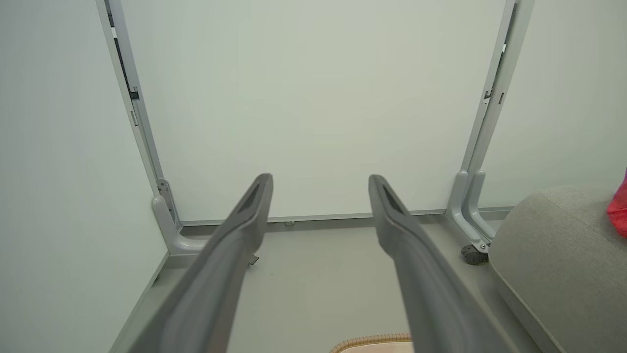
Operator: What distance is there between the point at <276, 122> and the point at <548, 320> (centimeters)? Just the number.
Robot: 74.1
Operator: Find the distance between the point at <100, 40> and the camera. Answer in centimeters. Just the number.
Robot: 41.9
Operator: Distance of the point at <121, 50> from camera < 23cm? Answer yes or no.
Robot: No.
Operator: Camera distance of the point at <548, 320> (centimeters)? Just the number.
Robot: 43.9
